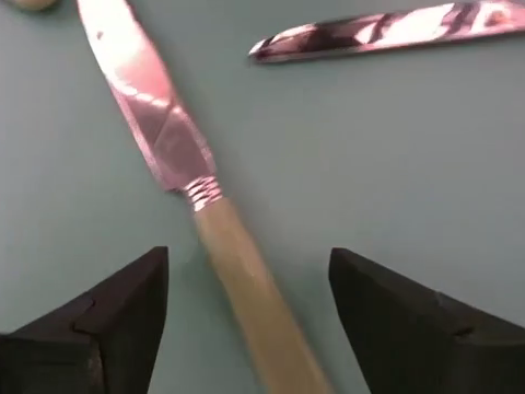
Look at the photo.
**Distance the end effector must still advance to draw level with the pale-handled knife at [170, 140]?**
Along the gripper's pointing direction, the pale-handled knife at [170, 140] lies ahead of the fingertips by 2.1 centimetres.

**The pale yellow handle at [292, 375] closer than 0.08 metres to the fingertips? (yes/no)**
yes

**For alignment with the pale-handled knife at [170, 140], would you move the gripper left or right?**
Measured against the claw, the pale-handled knife at [170, 140] lies left.

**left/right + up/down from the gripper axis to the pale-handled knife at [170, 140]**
The in-plane displacement from the gripper axis to the pale-handled knife at [170, 140] amounts to 2.6 centimetres left and 3.4 centimetres up.

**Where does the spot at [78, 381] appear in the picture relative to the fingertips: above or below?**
The spot at [78, 381] appears below the fingertips in the picture.

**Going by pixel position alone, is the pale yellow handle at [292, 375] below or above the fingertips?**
The pale yellow handle at [292, 375] appears below the fingertips in the photo.

